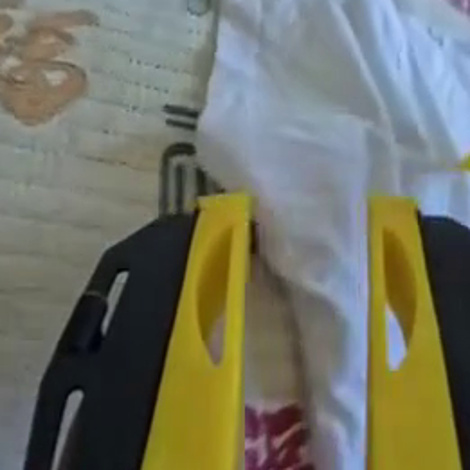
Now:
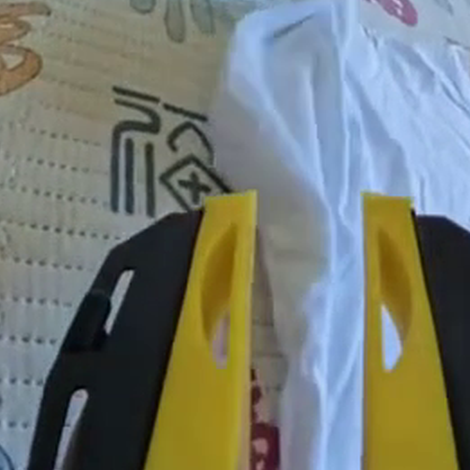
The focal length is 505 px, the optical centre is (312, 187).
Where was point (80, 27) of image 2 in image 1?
[128, 39]
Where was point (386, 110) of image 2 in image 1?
[448, 120]
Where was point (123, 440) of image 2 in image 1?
on the gripper
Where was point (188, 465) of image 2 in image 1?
on the gripper
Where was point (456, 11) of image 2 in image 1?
out of view
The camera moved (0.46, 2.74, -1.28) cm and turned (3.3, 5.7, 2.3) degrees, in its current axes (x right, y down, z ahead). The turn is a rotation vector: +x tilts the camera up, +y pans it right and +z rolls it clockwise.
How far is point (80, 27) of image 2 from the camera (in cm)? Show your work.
In image 1: (128, 39)
Lens distortion: too large to triangulate
Depth: about 23.9 cm
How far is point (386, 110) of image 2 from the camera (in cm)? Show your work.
In image 1: (448, 120)
Lens distortion: small
Without the rotation = (448, 120) rotated by (-3.3, -5.7, -2.3) degrees = (393, 146)
Shift in y = 146 - 110 = 36 px
Pixels from centre = 146 - 187 = -41 px
Depth = (focal length * move down - pixels from centre * move ahead) / shift = (505 * 2.74 - (-41) * (-1.28)) / 36 = (1383.7 - 52.48) / 36 = 1331.22 / 36 = 37.0 cm
